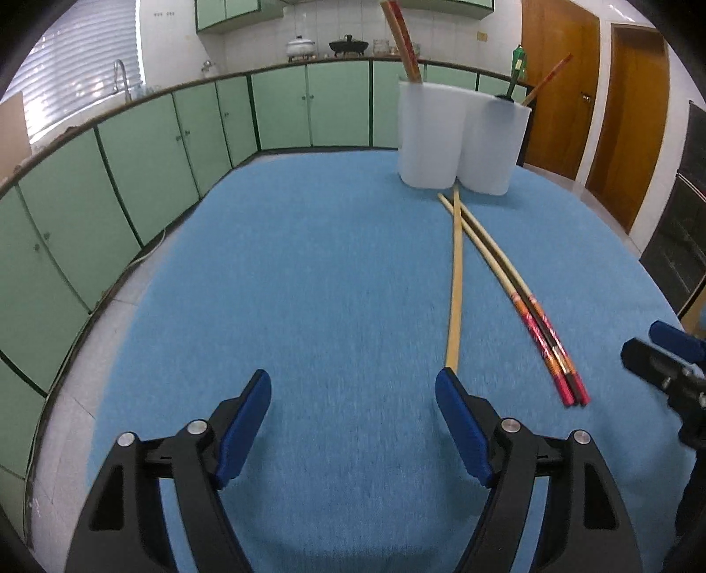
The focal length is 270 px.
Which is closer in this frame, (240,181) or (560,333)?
(560,333)

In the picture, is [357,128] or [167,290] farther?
[357,128]

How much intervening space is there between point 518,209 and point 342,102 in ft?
6.152

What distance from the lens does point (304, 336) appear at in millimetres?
156

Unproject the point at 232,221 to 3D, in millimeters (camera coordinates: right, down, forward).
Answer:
(-123, -80, 249)

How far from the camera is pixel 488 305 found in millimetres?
169

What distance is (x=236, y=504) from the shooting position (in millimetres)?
90

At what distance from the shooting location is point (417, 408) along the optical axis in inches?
4.94

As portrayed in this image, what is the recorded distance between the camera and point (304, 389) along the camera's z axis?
134mm

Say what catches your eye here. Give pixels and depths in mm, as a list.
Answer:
- white two-cup holder (461, 137): 241 mm
- blue cloth (309, 287): 183 mm

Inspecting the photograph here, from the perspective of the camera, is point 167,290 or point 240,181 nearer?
point 167,290

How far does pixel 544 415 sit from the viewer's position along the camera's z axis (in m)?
0.114

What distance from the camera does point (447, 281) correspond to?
0.185 metres

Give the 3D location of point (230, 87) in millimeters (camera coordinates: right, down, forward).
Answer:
(-860, -1489, 1317)

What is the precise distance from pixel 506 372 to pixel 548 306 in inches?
3.03

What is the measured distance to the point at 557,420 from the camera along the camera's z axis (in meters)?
0.110

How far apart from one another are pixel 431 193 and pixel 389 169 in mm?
83

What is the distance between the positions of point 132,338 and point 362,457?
0.595 feet
